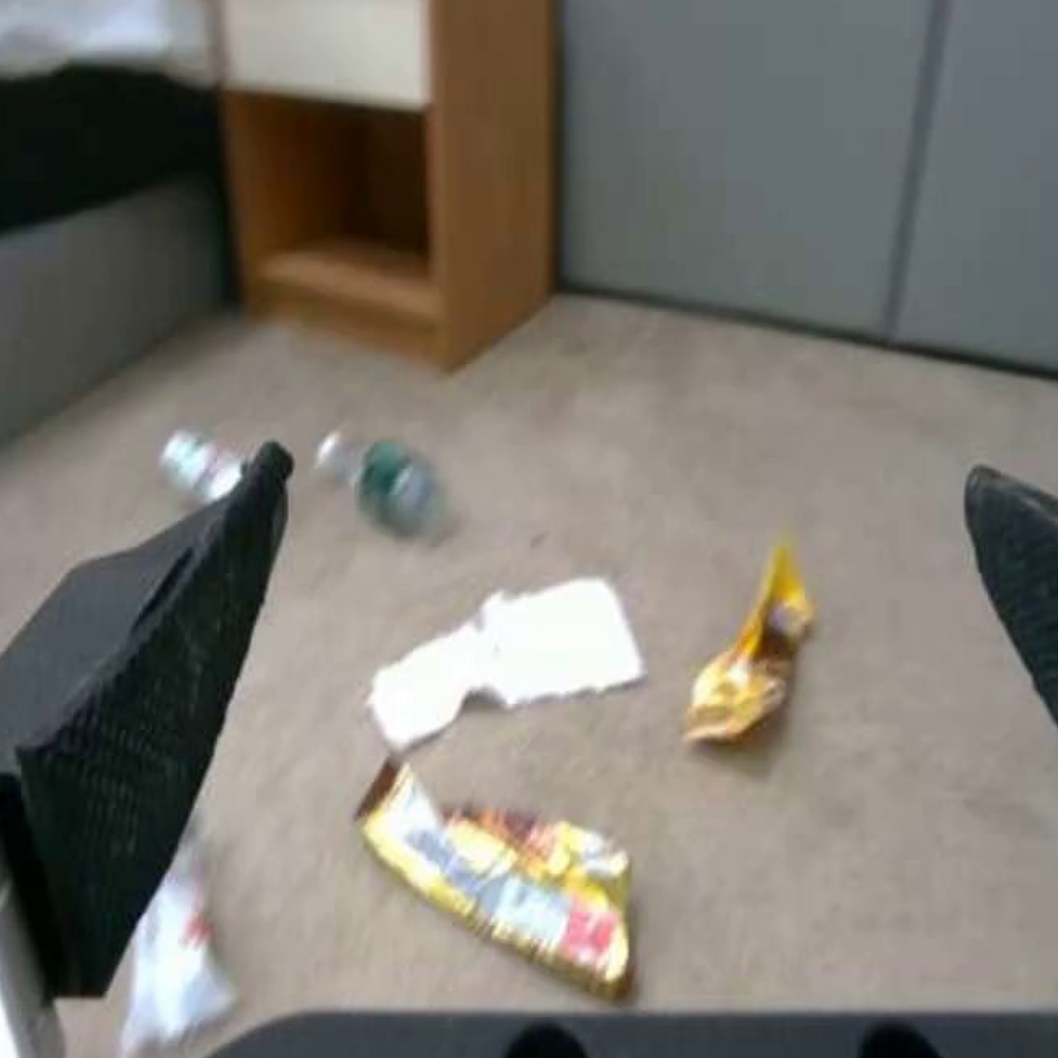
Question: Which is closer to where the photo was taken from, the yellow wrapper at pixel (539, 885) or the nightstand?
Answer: the yellow wrapper

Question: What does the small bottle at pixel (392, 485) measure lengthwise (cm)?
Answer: about 16.2cm

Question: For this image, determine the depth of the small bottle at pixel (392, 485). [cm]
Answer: about 78.2cm

